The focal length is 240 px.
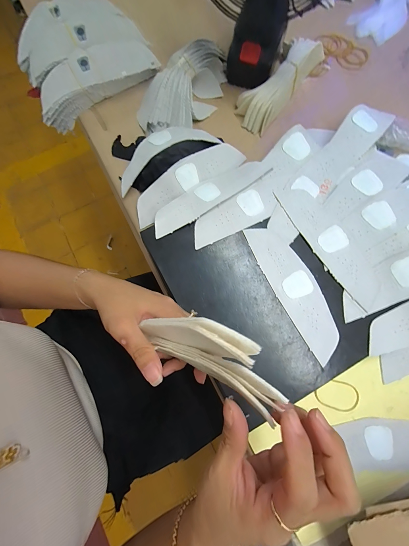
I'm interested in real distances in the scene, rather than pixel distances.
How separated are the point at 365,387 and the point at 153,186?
1.340 ft

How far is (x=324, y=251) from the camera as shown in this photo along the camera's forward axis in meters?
0.33

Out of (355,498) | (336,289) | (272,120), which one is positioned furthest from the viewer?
(272,120)

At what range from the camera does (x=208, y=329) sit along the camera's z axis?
5.60 inches

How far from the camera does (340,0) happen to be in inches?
18.54

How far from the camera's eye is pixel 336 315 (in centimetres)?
31.2

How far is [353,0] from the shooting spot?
0.47 m

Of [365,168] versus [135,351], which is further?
[365,168]

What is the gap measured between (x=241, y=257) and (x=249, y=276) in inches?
1.18

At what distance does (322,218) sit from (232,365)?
274mm

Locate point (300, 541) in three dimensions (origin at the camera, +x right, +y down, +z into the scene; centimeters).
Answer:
(11.5, 32.0, 27.4)

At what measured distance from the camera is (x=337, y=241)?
33.1 centimetres

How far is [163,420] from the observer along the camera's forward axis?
40.2cm

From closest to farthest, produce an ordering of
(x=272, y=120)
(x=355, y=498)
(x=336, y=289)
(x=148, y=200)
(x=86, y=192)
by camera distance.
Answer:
(x=355, y=498), (x=336, y=289), (x=148, y=200), (x=272, y=120), (x=86, y=192)

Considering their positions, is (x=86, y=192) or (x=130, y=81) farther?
(x=86, y=192)

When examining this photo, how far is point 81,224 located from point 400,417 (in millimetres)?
1322

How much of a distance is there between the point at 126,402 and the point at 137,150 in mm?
399

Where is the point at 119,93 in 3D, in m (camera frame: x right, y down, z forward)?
(-0.149, -0.315, 0.423)

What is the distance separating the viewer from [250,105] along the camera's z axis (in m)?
0.38

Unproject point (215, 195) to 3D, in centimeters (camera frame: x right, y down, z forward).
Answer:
(1.7, -11.3, 35.0)

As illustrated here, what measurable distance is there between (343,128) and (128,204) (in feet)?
1.14

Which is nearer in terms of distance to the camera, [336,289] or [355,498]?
[355,498]

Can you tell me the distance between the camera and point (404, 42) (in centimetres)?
44.3
